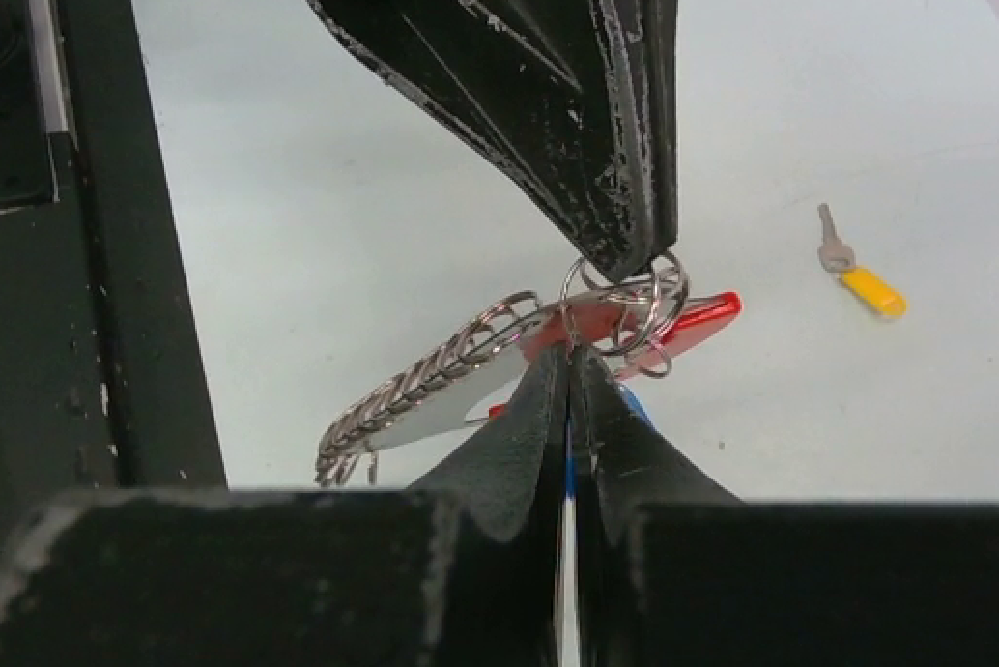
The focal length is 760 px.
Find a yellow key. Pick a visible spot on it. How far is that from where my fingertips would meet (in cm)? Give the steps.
Where the fingertips would meet: at (568, 362), depth: about 14.9 cm
Yellow key: at (860, 281), depth: about 49.0 cm
Ahead = object depth - fingertip depth = 49.0 - 14.9 = 34.1 cm
Right of the fingertips: about 18.7 cm
Down from the fingertips: about -1.4 cm
Total distance = sqrt(ahead^2 + right^2 + down^2) = sqrt(34.1^2 + 18.7^2 + (-1.4)^2) = 38.9 cm
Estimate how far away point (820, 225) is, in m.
0.512
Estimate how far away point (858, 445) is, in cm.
44.6
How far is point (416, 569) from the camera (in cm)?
3.3
